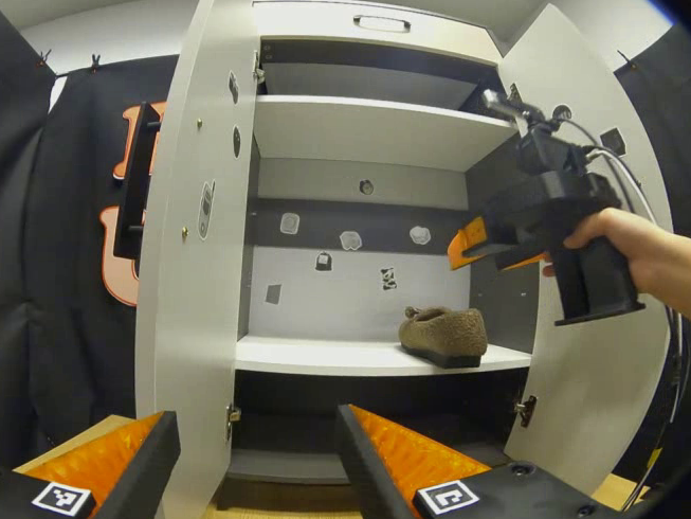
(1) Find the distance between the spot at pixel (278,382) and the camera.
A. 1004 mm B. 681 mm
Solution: B
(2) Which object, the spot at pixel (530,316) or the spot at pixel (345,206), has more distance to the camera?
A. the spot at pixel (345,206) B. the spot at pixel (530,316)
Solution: A
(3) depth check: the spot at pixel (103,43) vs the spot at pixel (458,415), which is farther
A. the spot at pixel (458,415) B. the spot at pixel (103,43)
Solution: B
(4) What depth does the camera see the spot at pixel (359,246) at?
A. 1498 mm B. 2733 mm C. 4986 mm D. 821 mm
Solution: D
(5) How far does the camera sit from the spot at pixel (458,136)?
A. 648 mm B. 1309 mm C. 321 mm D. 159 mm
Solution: A
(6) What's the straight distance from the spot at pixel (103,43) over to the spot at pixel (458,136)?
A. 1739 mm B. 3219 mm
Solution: A
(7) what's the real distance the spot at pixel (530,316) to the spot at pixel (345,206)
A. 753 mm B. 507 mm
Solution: B
